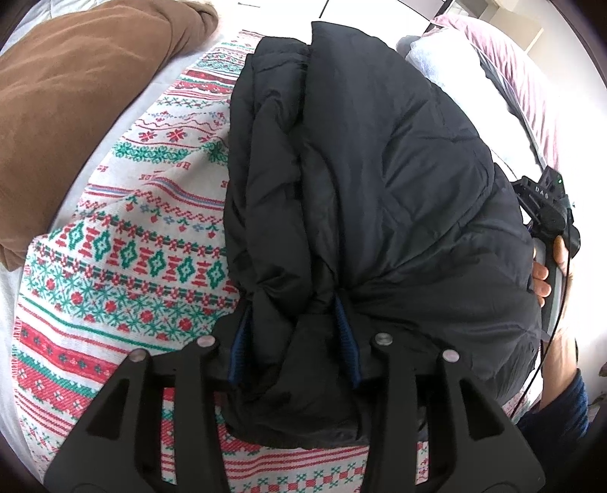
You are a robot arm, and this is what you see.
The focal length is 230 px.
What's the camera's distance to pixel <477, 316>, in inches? It's roughly 4.1in from the lens.
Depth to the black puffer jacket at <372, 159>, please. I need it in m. Its depth is about 0.121m.
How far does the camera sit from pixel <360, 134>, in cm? 11.7cm or so.
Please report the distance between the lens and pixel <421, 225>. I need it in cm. Approximately 12.3cm.
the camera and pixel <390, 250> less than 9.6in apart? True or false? True
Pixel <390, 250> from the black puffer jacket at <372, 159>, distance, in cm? I'd say 5.2cm.
